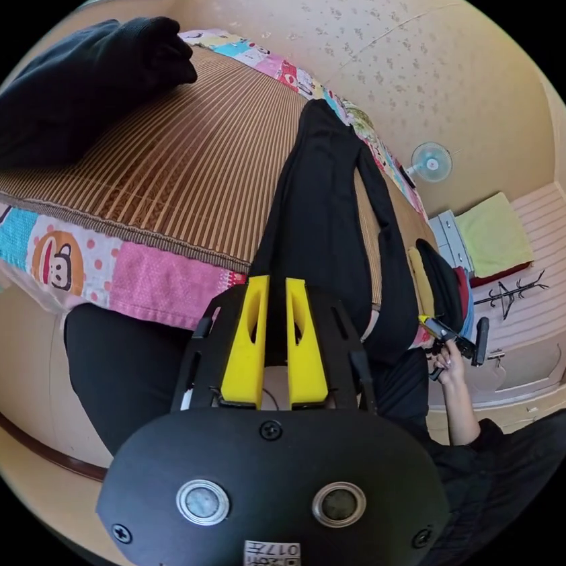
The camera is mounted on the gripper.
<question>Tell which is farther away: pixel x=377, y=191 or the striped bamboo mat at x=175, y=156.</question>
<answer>pixel x=377, y=191</answer>
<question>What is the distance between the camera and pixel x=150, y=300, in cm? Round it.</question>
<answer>18 cm</answer>
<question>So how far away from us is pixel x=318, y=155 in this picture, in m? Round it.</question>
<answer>0.46 m</answer>
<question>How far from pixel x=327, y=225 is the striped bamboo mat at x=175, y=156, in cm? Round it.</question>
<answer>30 cm</answer>
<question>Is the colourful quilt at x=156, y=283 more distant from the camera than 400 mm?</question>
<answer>no</answer>
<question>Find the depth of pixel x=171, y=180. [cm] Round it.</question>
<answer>21 cm</answer>
